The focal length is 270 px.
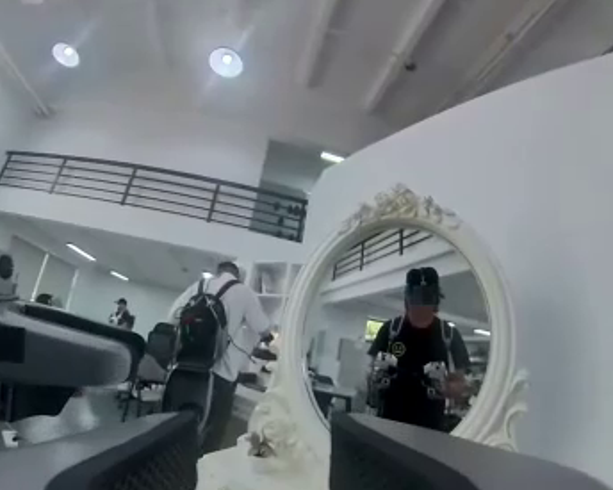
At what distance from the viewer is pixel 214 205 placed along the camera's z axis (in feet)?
13.688

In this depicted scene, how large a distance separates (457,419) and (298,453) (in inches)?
14.61

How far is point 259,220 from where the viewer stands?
427.8 centimetres

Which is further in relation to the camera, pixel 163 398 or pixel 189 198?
pixel 189 198

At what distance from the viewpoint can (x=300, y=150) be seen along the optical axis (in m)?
5.307

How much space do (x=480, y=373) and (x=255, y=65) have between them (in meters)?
5.710

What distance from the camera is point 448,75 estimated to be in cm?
438.8

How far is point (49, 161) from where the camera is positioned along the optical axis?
3.555 metres

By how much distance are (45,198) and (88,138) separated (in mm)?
1443

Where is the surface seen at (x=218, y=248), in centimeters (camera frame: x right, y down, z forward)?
(-130.3, 3.9, 385.4)

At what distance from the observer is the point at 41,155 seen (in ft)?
11.463

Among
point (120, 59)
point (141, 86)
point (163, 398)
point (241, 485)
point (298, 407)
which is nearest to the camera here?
point (241, 485)

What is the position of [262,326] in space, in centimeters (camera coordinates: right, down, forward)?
(-30.0, 57.2, 179.8)

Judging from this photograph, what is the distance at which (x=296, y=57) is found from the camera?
4.577 metres

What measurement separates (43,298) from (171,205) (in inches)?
91.02

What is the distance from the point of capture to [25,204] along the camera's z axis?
3.068m

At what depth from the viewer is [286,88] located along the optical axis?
17.122 feet

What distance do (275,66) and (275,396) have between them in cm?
561.8

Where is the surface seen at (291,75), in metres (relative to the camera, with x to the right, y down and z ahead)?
(-0.229, -3.327, 4.930)

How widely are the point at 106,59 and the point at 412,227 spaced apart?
20.122 feet

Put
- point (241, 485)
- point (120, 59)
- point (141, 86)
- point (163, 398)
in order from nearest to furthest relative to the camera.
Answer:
point (241, 485) → point (163, 398) → point (120, 59) → point (141, 86)

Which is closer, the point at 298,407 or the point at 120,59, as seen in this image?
the point at 298,407

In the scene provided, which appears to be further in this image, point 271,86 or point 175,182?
point 271,86
